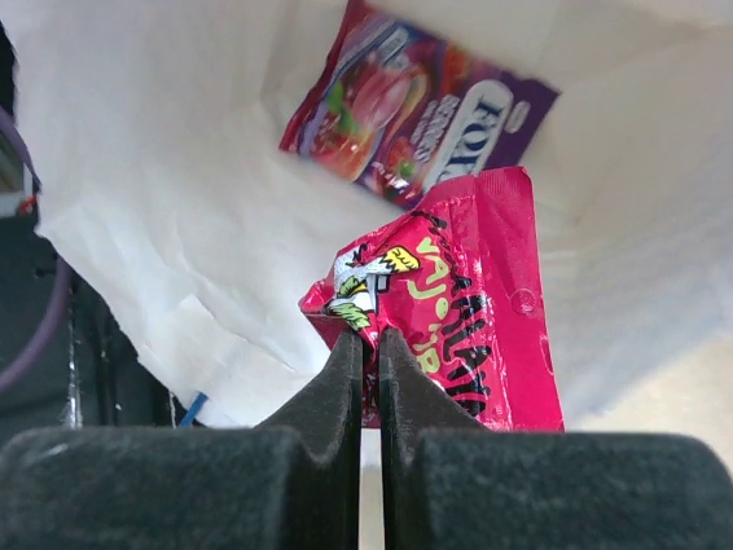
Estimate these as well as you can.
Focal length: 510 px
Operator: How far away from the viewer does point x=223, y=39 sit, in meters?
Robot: 0.410 m
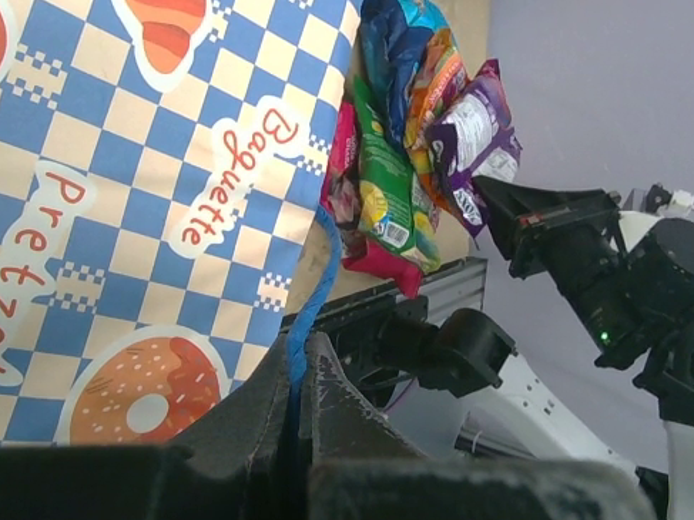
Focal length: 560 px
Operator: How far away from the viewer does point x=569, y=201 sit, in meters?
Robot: 0.516 m
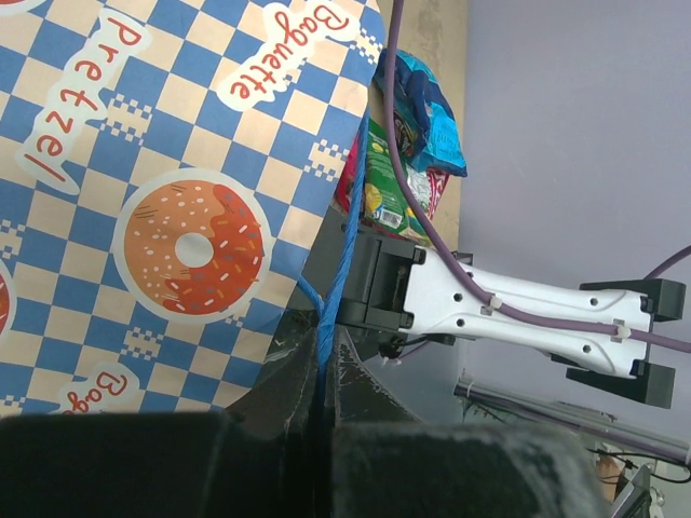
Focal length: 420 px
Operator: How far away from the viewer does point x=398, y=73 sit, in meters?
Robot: 0.583 m
